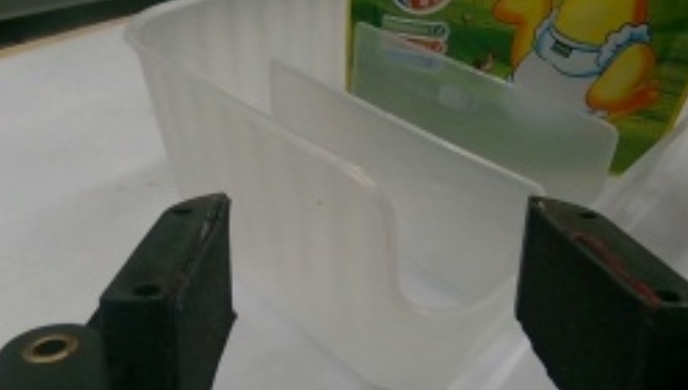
(1) How far away does the pouch at (595, 12) sit from the point where this was shot? Roughly is fine. Spell it out.
Solution: nine inches
(2) Tell me how far into the scene the spot at (603, 316) sits, measured from the camera. Roughly is fine. Spell it out.
Solution: three inches
(3) Kindly provide the distance between the spot at (285, 275) and the pouch at (595, 12). Roughly is fine. Spell it out.
Solution: six inches
